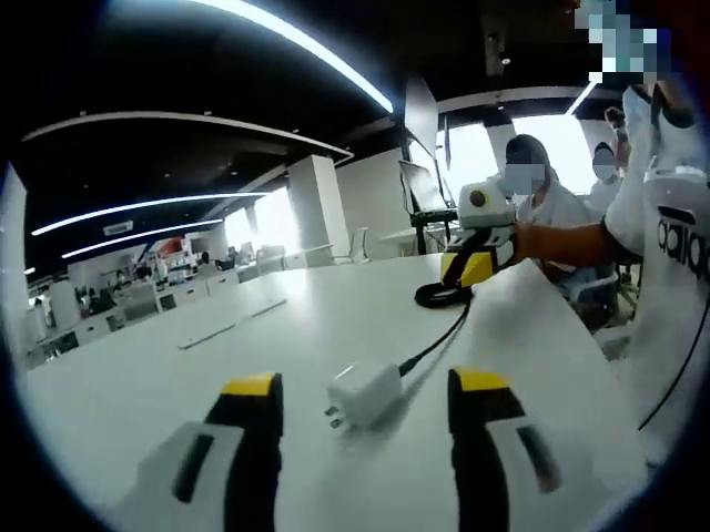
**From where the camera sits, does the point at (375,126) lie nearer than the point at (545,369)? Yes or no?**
no

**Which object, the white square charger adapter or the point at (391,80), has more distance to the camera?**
the point at (391,80)

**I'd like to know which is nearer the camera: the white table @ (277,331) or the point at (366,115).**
the white table @ (277,331)

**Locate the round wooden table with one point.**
No round wooden table in view, so I can't say.

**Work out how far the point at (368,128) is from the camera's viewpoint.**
about 13 ft

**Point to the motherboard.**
I can't tell, because I don't see any motherboard.

